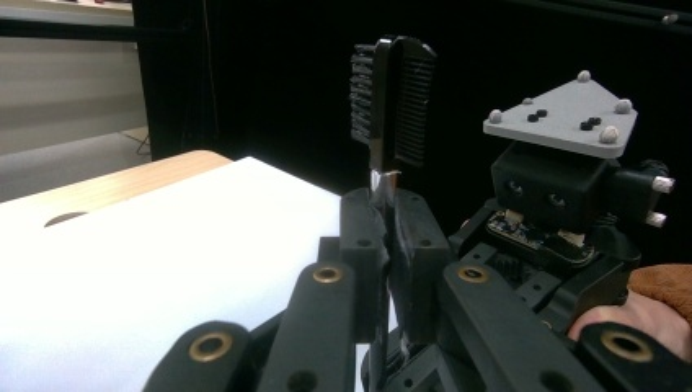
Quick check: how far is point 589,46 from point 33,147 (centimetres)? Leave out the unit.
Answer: 174.3
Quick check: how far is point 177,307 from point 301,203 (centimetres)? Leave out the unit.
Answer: 21.6
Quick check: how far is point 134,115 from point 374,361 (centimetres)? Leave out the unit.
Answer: 180.2
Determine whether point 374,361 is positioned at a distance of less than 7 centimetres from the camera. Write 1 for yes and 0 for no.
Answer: 0
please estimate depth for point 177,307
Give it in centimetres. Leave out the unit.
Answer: 28.5
